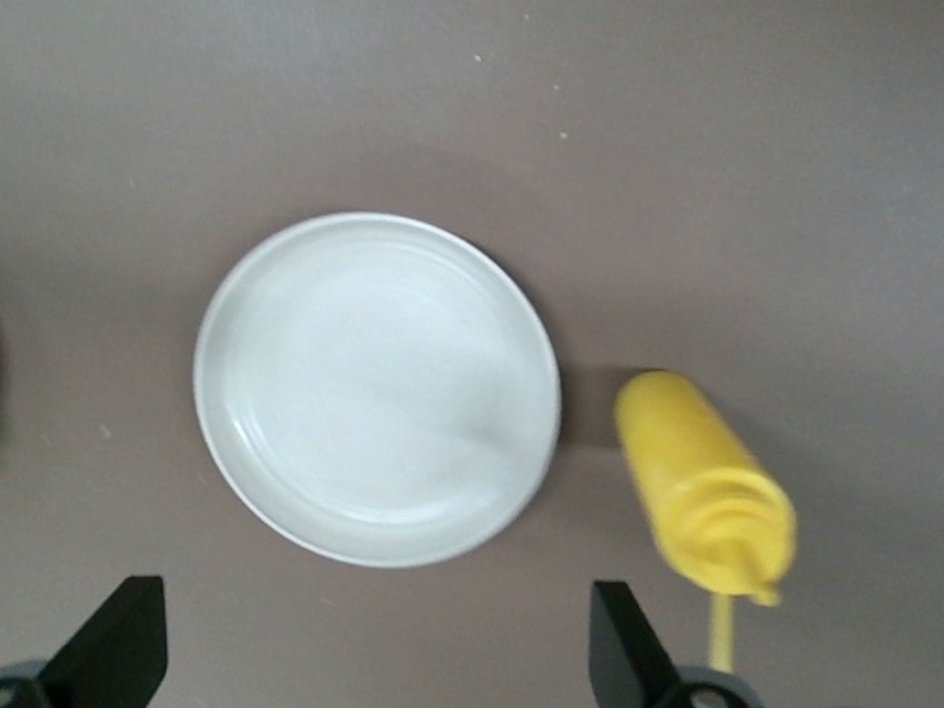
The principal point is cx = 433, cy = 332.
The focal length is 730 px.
<question>The camera defines the axes x right, y up, z backward. What's the position of the yellow squeeze bottle relative to it in cm?</question>
<answer>10.1, -6.5, -25.3</answer>
